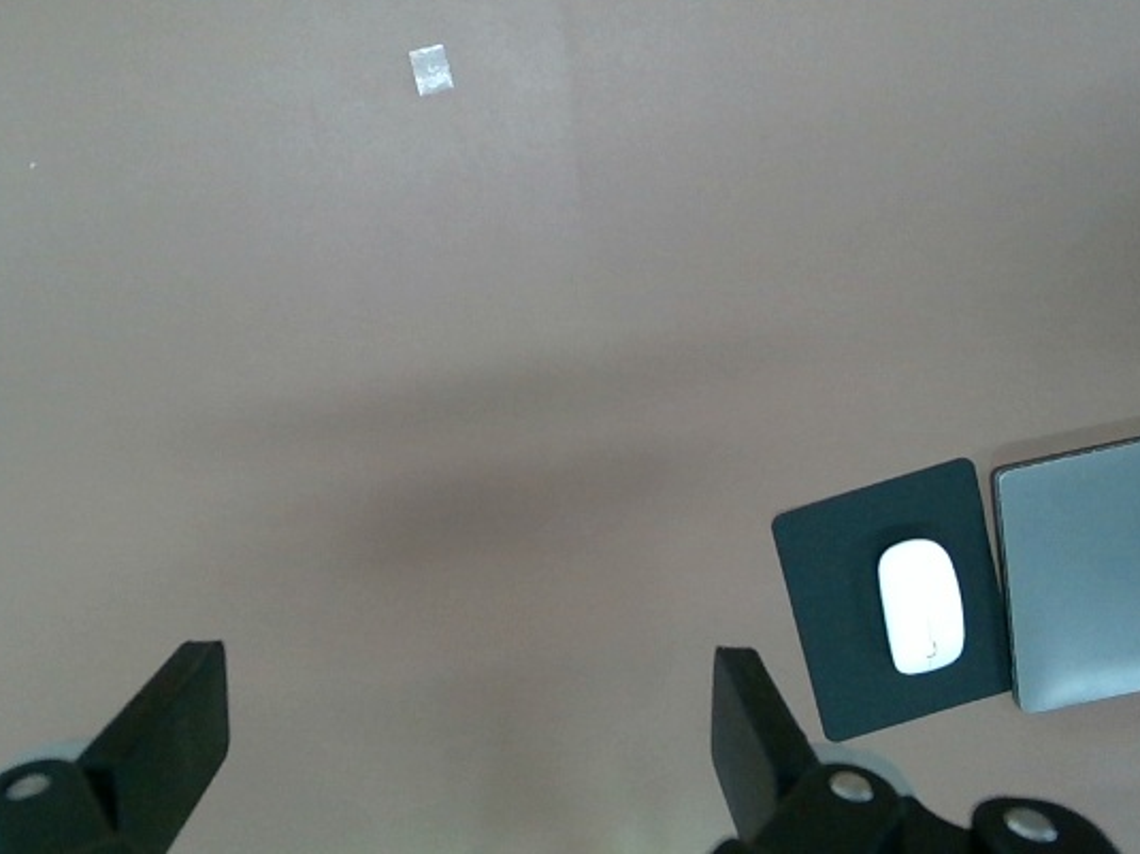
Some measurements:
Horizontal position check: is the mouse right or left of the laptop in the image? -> Left
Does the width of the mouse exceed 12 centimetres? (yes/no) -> No
